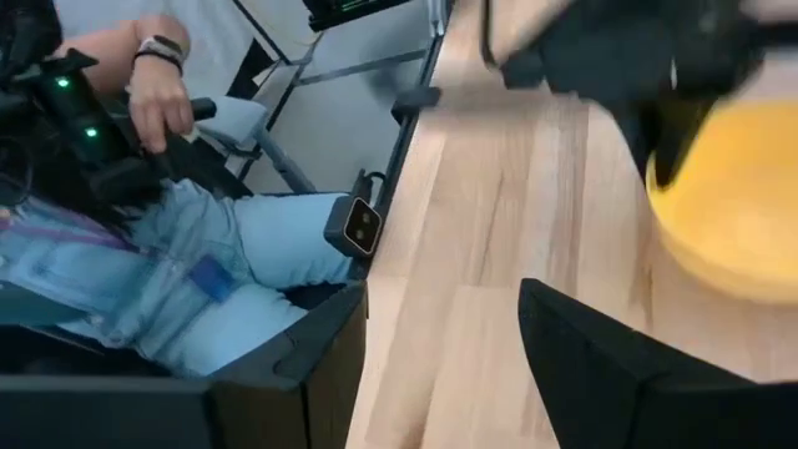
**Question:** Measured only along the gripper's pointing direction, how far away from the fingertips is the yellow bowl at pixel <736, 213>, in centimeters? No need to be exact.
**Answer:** Approximately 15 centimeters

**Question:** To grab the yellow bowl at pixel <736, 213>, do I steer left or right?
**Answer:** Right

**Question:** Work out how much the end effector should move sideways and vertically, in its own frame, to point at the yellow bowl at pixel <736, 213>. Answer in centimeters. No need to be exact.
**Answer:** Right 21 centimeters and down 3 centimeters

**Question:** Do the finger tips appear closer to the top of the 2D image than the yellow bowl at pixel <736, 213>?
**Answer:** No

